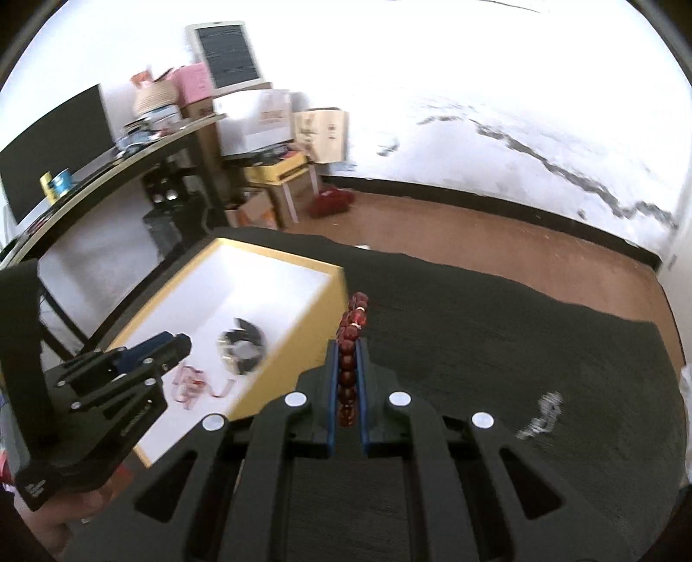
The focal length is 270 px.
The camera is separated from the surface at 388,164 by 151.5 cm.
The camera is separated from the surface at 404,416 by 6.7 cm.
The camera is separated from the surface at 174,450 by 4.6 cm.
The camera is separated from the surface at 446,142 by 124.9 cm.
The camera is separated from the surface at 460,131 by 116.9 cm.
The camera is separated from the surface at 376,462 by 24.3 cm.
